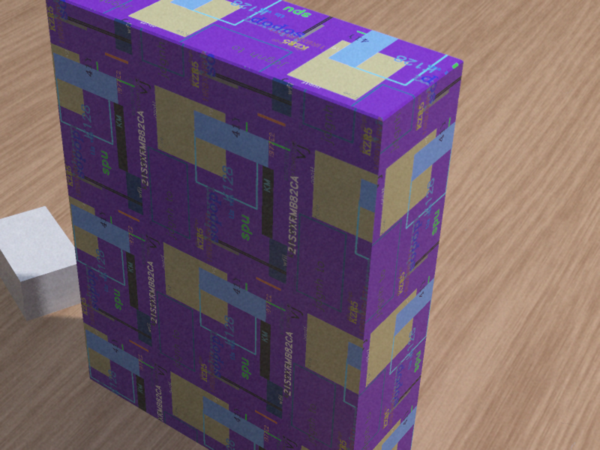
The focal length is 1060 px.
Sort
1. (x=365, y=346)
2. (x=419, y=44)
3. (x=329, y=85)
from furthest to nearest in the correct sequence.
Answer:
(x=419, y=44) → (x=365, y=346) → (x=329, y=85)

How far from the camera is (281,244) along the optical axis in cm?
42.3

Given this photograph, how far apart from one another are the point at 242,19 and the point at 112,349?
20.0cm

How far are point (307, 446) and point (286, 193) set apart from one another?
0.434ft

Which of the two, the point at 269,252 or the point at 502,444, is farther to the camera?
the point at 502,444

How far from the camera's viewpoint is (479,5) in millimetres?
975

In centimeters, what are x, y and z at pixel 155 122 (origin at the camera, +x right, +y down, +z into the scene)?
(-5.9, -4.2, 43.4)

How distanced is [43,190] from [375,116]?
0.399 m

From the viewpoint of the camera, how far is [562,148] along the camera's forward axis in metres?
0.774

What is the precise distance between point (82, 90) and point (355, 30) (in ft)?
0.399

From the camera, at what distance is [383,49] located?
0.405 m

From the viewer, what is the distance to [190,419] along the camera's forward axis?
0.525 metres

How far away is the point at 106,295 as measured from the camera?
1.698ft

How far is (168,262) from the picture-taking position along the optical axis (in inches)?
18.69

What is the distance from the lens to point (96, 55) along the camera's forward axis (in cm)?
43.7

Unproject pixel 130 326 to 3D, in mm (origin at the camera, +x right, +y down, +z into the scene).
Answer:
(-83, 50, 518)

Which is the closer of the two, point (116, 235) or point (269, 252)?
point (269, 252)
